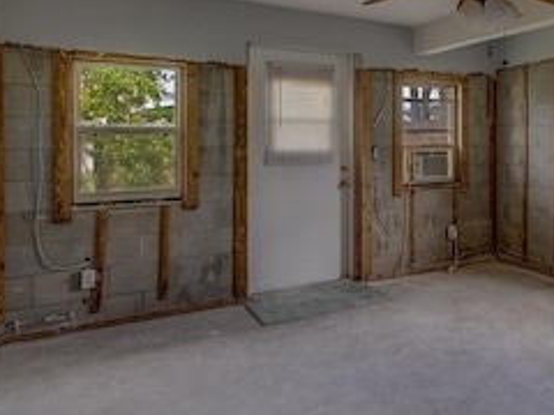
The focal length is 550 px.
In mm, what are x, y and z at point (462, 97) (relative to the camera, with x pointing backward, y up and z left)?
(-5529, 1185, -2031)

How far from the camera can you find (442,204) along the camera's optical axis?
18.3 ft

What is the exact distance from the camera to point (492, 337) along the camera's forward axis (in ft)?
12.0

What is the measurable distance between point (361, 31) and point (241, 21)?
115 cm

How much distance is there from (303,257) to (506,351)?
2255 millimetres

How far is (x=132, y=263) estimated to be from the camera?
466 cm

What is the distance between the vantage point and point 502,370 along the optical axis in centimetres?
313

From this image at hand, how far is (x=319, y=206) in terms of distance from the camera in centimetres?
525

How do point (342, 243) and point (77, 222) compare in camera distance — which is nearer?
point (77, 222)

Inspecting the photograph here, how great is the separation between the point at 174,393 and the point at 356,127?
2865 millimetres

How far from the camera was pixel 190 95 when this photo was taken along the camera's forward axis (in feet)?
15.2

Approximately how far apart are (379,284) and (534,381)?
7.68 ft

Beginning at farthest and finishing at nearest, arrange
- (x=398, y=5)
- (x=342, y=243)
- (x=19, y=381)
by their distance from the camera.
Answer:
(x=342, y=243) → (x=398, y=5) → (x=19, y=381)

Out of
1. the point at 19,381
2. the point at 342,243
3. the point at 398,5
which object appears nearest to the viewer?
the point at 19,381

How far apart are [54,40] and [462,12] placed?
118 inches

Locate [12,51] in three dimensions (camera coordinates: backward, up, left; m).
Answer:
(-4.29, 1.11, 1.69)

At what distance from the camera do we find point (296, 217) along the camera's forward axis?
517cm

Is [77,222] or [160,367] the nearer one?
[160,367]

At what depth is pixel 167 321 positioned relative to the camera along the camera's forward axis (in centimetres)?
462

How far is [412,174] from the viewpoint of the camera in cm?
548

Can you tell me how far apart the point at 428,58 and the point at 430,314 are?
2.64 meters

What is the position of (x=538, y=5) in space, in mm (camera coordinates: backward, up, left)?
(-3550, 1493, -1933)
